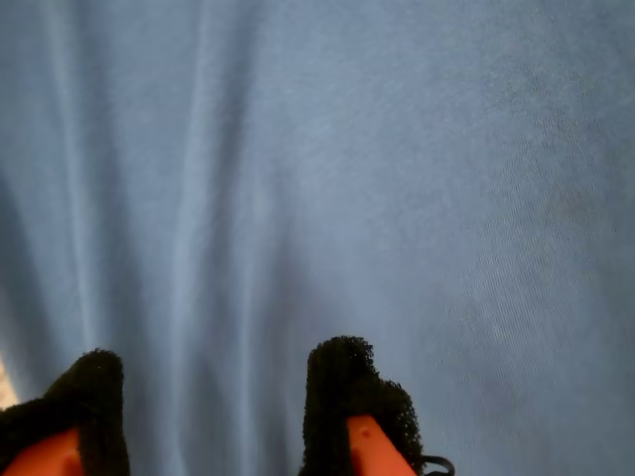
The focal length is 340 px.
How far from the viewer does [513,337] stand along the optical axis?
116 millimetres

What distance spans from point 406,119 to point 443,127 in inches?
0.51

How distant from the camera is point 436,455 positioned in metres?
0.12

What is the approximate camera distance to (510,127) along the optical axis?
0.379 feet

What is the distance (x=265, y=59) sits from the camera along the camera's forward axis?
0.432ft

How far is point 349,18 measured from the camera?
126 millimetres

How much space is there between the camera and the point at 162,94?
0.14 m

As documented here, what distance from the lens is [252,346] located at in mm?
134

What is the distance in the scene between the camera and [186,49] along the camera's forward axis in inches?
5.40

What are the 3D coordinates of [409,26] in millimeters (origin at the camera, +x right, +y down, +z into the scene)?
(43, -76, 122)

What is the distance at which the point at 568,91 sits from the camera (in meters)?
0.11

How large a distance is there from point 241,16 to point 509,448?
18.8 cm

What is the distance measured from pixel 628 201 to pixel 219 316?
0.488 ft

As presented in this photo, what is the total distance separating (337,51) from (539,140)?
7.7 centimetres

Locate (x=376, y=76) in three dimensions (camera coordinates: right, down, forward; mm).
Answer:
(32, -59, 124)

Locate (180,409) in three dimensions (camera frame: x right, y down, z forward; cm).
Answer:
(-4.5, 7.0, 13.8)

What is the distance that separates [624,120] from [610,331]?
70 mm

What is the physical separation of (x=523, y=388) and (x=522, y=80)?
10.5 cm
